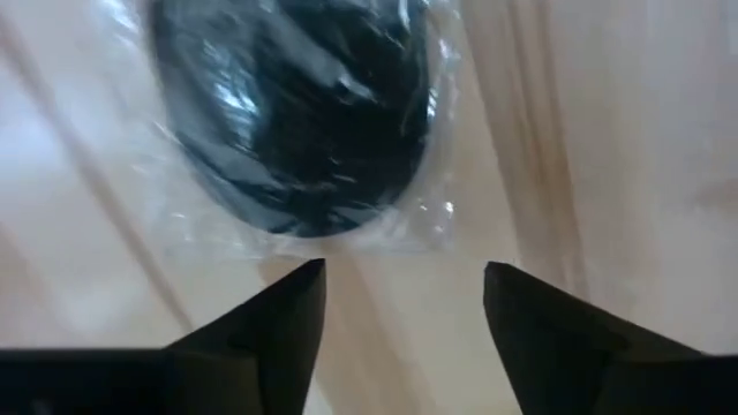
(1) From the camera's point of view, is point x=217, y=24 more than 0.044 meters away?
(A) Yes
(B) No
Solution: (A)
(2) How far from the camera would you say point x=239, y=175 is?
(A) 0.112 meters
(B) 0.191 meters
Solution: (A)
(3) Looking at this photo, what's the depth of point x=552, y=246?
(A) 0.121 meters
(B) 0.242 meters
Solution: (A)
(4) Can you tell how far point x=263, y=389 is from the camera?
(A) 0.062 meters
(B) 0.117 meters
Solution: (A)
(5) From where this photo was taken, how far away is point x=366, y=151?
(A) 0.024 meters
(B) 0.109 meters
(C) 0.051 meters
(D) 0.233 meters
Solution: (B)
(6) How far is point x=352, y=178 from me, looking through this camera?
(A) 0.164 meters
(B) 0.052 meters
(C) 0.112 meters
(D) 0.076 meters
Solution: (C)
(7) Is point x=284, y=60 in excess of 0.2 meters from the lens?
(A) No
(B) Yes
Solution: (A)
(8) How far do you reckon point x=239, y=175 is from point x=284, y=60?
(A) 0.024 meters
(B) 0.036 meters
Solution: (B)
